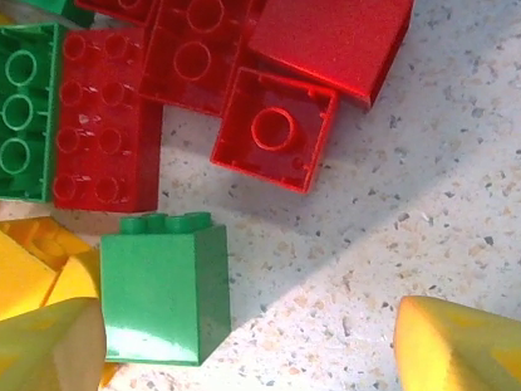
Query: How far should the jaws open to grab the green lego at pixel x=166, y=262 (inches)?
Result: 1.6 in.
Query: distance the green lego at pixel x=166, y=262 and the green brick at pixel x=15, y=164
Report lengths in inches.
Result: 2.9 in.
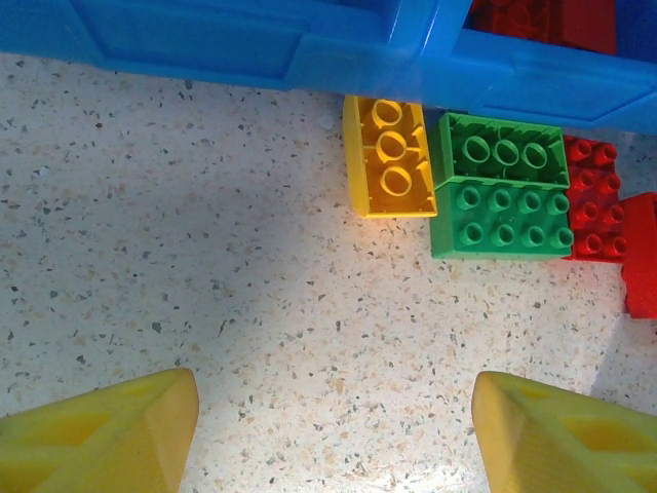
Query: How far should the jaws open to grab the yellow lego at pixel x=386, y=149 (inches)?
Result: 1.4 in.
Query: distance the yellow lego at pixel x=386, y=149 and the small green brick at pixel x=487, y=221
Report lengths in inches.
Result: 2.2 in.
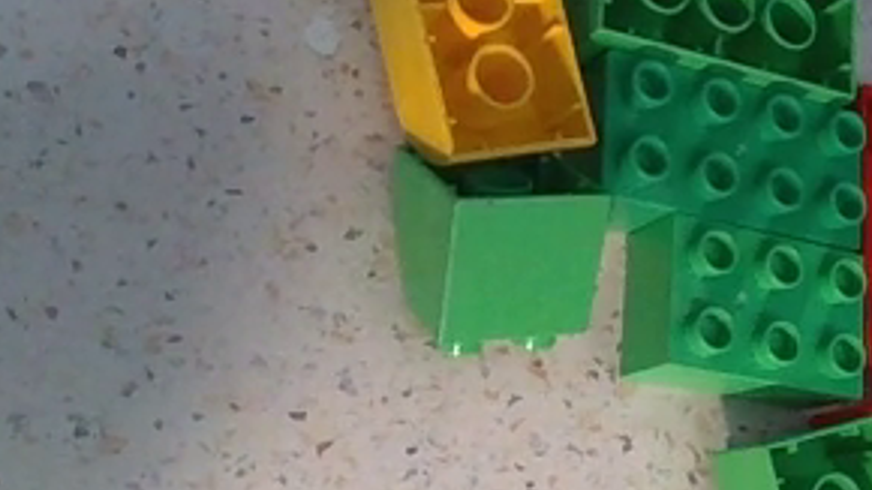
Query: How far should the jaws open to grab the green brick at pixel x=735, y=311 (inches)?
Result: 1.3 in.
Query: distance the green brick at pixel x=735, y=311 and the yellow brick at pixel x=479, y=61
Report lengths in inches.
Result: 2.8 in.
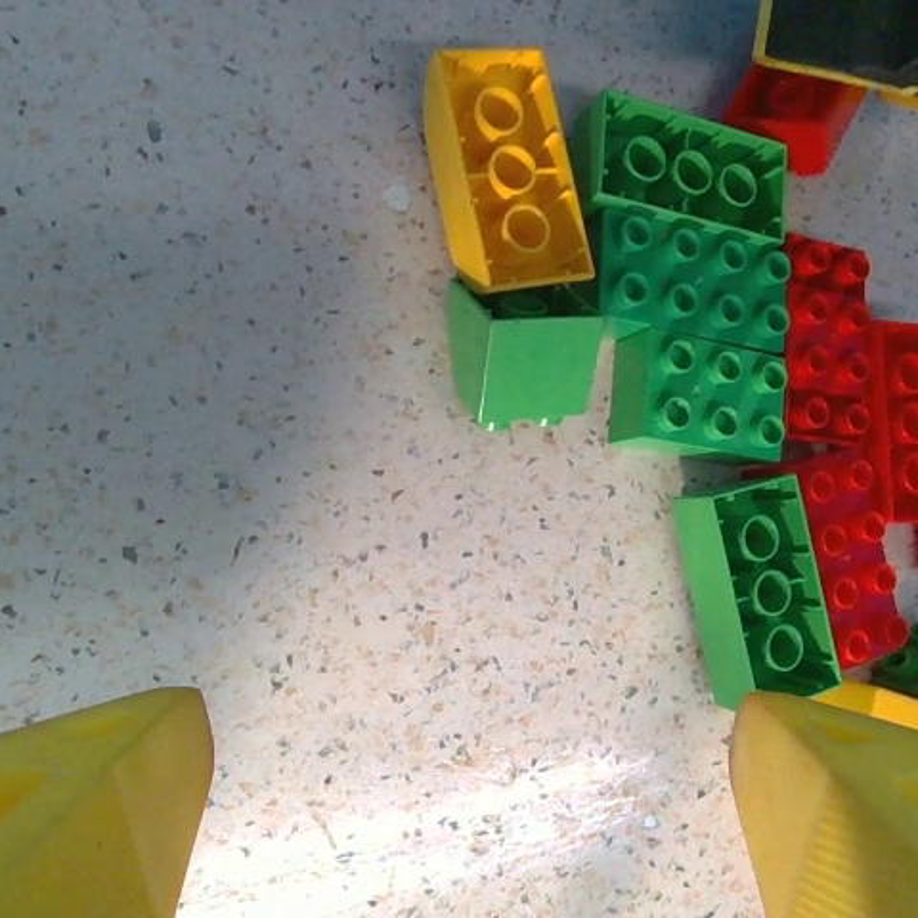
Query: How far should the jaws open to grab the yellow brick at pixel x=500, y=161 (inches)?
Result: 1.4 in.
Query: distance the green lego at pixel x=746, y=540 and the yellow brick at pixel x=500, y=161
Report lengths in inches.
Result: 5.0 in.
